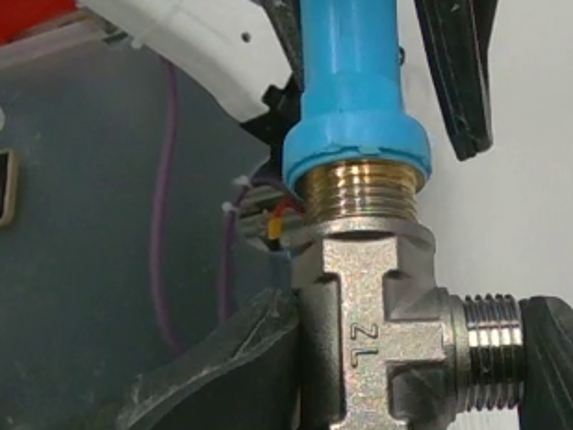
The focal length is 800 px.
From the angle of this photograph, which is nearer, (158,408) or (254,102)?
(158,408)

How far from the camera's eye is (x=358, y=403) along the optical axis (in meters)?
0.090

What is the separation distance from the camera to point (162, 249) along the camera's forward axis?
71.3 centimetres

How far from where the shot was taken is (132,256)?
0.725m

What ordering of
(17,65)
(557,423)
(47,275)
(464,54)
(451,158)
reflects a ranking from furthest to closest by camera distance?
1. (17,65)
2. (47,275)
3. (451,158)
4. (464,54)
5. (557,423)

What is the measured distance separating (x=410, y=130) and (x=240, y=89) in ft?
1.280

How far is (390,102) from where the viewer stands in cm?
14.9

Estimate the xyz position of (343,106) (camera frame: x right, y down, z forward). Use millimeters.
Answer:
(11, -20, 148)

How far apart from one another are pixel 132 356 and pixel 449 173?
29.4 centimetres

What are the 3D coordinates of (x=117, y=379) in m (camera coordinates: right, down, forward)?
(-0.130, 0.131, 0.672)

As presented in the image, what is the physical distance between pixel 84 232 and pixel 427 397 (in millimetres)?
669

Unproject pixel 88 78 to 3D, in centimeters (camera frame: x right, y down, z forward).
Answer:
(-19.7, -14.0, 86.2)

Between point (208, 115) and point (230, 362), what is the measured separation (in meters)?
0.678

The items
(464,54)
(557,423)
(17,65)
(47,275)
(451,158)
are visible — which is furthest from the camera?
(17,65)

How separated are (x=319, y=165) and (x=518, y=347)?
0.049 meters

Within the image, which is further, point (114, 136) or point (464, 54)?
point (114, 136)

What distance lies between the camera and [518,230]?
1.879ft

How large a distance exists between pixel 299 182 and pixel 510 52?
0.545 m

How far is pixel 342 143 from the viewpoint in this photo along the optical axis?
0.143 m

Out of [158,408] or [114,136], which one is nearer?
[158,408]

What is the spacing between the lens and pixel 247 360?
93mm

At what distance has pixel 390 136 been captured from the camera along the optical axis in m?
0.144

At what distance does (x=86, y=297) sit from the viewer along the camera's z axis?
72.6cm
